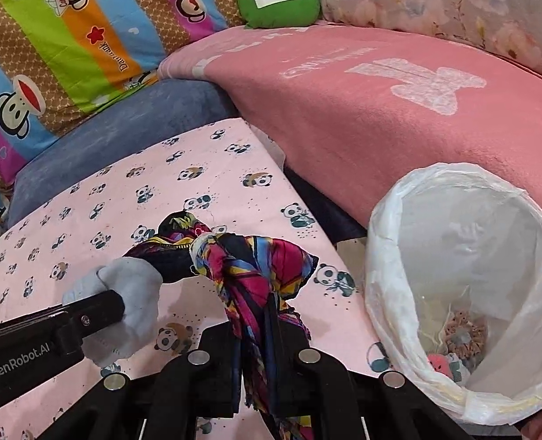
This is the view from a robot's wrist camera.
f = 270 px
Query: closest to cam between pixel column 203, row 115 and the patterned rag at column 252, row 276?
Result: Closer: the patterned rag at column 252, row 276
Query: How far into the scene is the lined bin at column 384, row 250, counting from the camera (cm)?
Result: About 20.0 cm from the camera.
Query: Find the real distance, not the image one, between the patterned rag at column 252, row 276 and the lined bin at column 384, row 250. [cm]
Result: My estimate is 13.3 cm.
